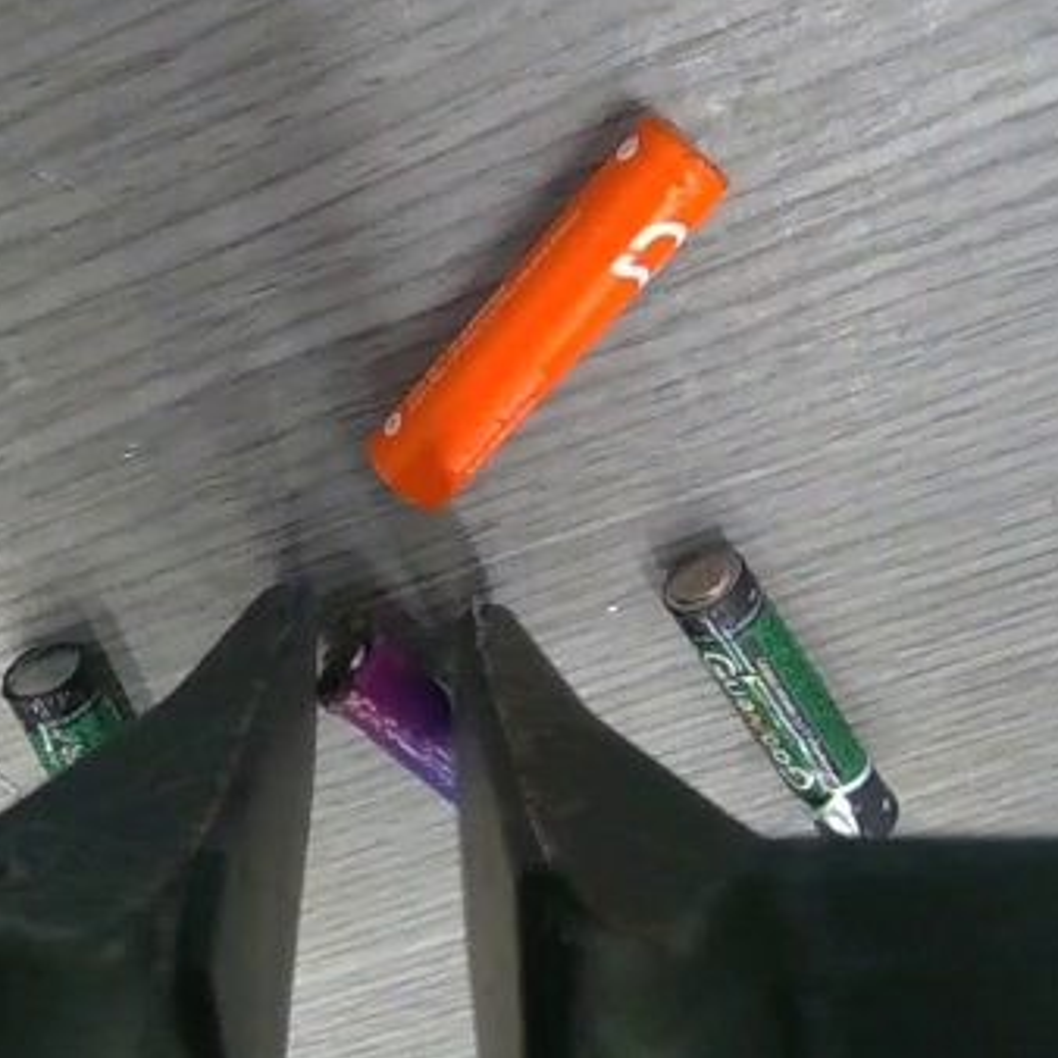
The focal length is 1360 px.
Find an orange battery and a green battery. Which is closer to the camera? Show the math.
Orange battery: at (646, 201), depth ≈ 12.1 cm
Green battery: at (64, 690), depth ≈ 14.6 cm
Depths: 12.1 < 14.6
Closer: orange battery
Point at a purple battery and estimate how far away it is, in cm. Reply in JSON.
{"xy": [377, 687], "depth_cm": 15.0}
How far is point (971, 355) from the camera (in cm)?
14.0
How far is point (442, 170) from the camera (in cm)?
12.8
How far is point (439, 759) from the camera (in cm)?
15.4
